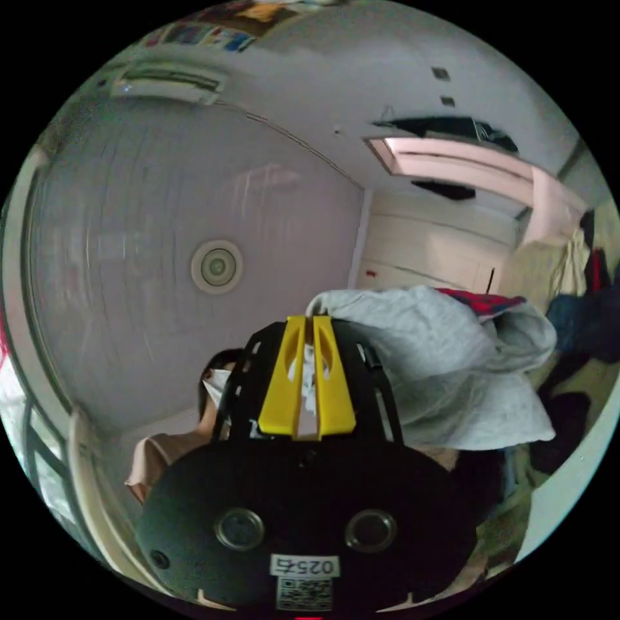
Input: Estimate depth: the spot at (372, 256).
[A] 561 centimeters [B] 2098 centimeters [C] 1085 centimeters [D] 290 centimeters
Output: [D] 290 centimeters
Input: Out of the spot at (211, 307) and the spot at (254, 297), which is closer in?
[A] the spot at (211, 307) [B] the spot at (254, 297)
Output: [A] the spot at (211, 307)
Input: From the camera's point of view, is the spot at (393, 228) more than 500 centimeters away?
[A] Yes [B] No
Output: [B] No
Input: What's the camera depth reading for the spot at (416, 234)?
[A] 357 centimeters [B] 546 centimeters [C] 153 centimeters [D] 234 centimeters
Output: [D] 234 centimeters
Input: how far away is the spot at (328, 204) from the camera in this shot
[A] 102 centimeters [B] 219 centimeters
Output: [B] 219 centimeters
